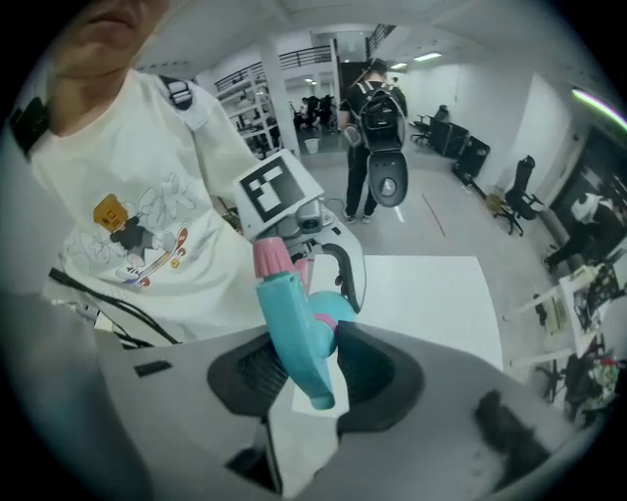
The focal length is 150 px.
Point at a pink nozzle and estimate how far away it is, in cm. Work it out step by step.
Pixel: (271, 259)
Opposite edges: (269, 237), (276, 273)
Span in pixels = √((276 - 269)² + (273 - 237)²) = 37 px
Physical span ≈ 1.6 cm
Distance from the camera = focal length × physical span / span in pixels = 150 × 1.6 / 37 = 6.5 cm
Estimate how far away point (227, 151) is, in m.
0.214
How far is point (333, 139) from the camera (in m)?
3.302
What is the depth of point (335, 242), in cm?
17.4
